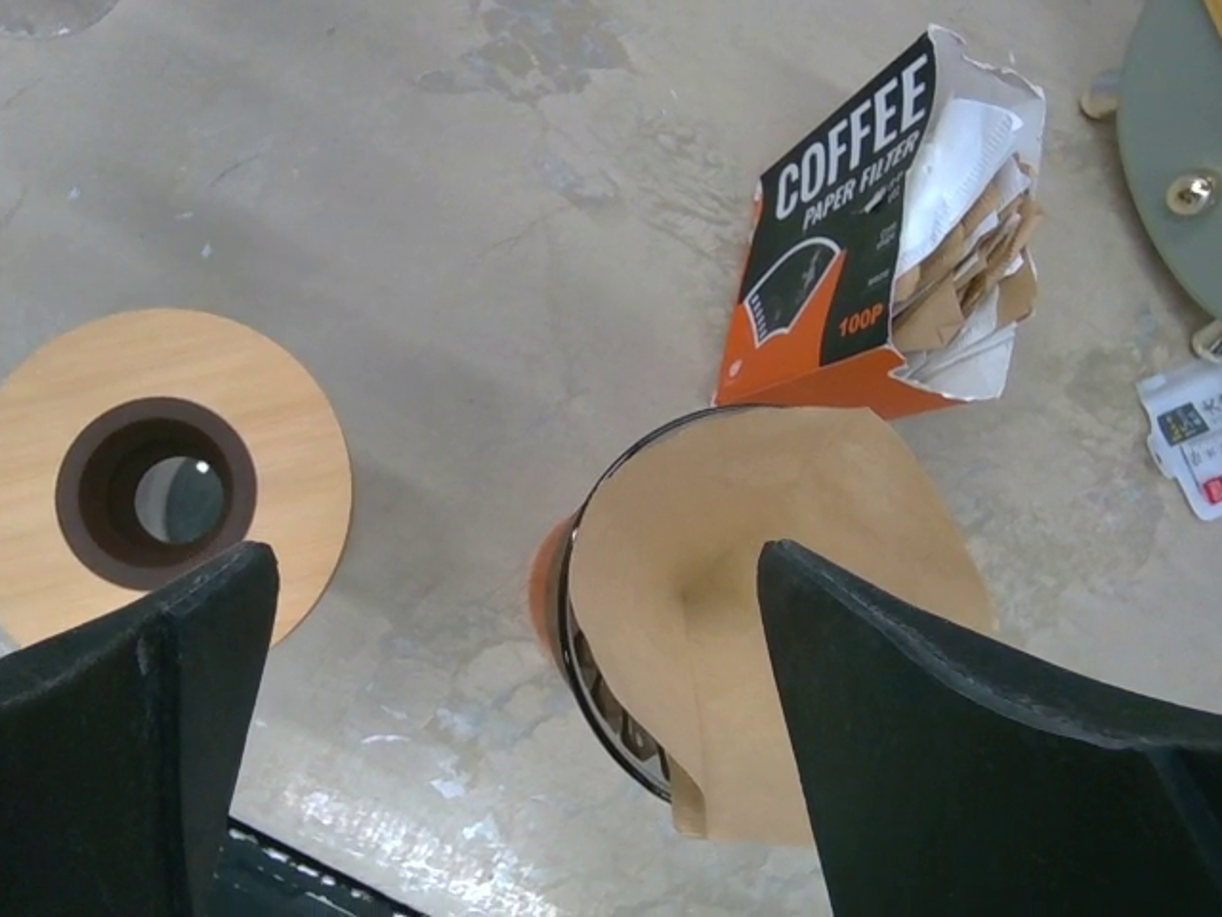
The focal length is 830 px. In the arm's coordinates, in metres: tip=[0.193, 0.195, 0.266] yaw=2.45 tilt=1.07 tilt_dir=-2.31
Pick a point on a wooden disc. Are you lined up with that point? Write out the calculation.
Wooden disc: pixel (157, 371)
Spot straight below the gripper: (475, 593)
Error right in the image ≈ -0.105 m
Error up in the image ≈ 0.065 m
Image right, in the arm's axes = (cos(yaw), sin(yaw)) = (cos(2.45), sin(2.45)) = (-0.770, 0.638)
Image up, in the arm's axes = (-sin(yaw), cos(yaw)) = (-0.638, -0.770)
Move = error right · image right + error up · image up = -0.105 · (-0.770, 0.638) + 0.065 · (-0.638, -0.770) = (0.039, -0.117) m
Target = tip + move = (0.193, 0.195) + (0.039, -0.117) = (0.232, 0.078) m
Distance to move = √(0.039² + (-0.117)²) = 0.123 m
Lined up (within 0.02 m)? 0.123 ≥ 0.02, so no
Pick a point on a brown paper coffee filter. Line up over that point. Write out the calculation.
Brown paper coffee filter: pixel (804, 476)
Spot straight below the gripper: (475, 593)
Error right in the image ≈ 0.086 m
Error up in the image ≈ 0.027 m
Image right, in the arm's axes = (cos(yaw), sin(yaw)) = (cos(2.45), sin(2.45)) = (-0.770, 0.638)
Image up, in the arm's axes = (-sin(yaw), cos(yaw)) = (-0.638, -0.770)
Move = error right · image right + error up · image up = 0.086 · (-0.770, 0.638) + 0.027 · (-0.638, -0.770) = (-0.083, 0.034) m
Target = tip + move = (0.193, 0.195) + (-0.083, 0.034) = (0.110, 0.229) m
Distance to move = √((-0.083)² + 0.034²) = 0.090 m
Already lined up (within 0.02 m)? 0.090 ≥ 0.02, so no
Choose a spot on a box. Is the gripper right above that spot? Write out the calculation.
Box: pixel (888, 285)
Spot straight below the gripper: (475, 593)
Error right in the image ≈ 0.146 m
Error up in the image ≈ 0.108 m
Image right, in the arm's axes = (cos(yaw), sin(yaw)) = (cos(2.45), sin(2.45)) = (-0.770, 0.638)
Image up, in the arm's axes = (-sin(yaw), cos(yaw)) = (-0.638, -0.770)
Move = error right · image right + error up · image up = 0.146 · (-0.770, 0.638) + 0.108 · (-0.638, -0.770) = (-0.181, 0.010) m
Target = tip + move = (0.193, 0.195) + (-0.181, 0.010) = (0.012, 0.205) m
Distance to move = √((-0.181)² + 0.010²) = 0.181 m
Lined up (within 0.02 m)? 0.181 ≥ 0.02, so no
